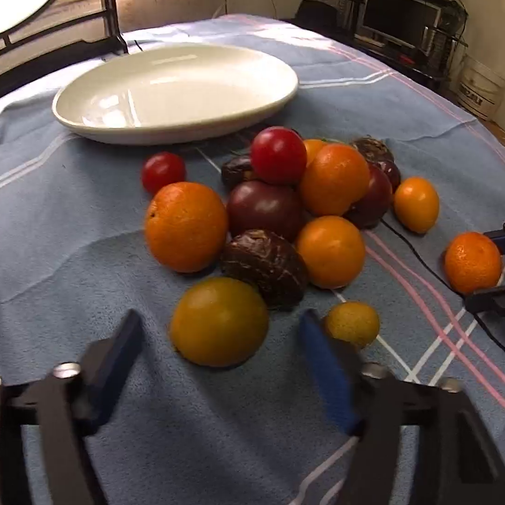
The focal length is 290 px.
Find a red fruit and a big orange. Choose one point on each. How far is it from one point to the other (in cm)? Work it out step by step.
Red fruit: at (276, 152), depth ≈ 13.1 cm
Big orange: at (186, 215), depth ≈ 12.9 cm
Difference across the image ≈ 5.3 cm
Depth difference = 13.1 − 12.9 = 0.2 cm
Straight-line distance = √(difference across the image² + depth difference²) = √(5.3² + 0.2²) = 5.3 cm
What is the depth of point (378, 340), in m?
0.122
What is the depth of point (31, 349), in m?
0.119
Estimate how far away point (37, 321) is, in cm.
13.0
